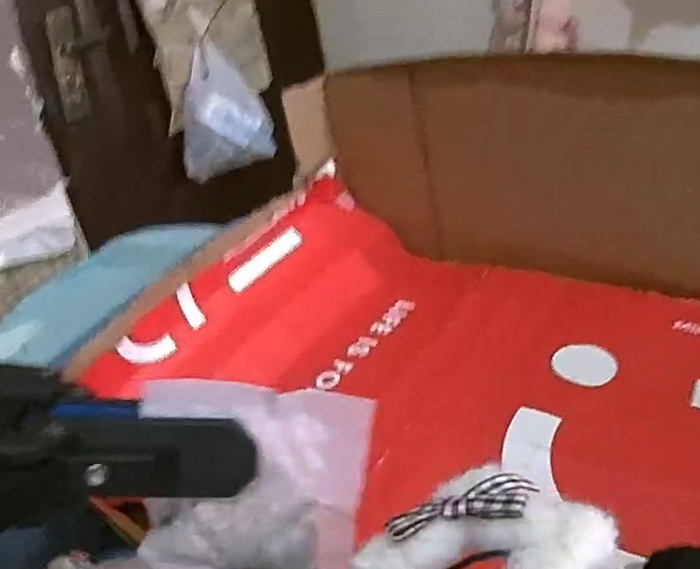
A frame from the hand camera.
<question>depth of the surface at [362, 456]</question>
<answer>roughly 12.6 cm</answer>
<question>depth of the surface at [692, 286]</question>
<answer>roughly 27.3 cm</answer>
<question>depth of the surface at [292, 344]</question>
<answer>roughly 31.9 cm</answer>
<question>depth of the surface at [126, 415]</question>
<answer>roughly 12.4 cm</answer>
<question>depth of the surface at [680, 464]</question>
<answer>roughly 19.0 cm</answer>
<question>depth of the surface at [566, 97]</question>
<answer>roughly 27.6 cm</answer>
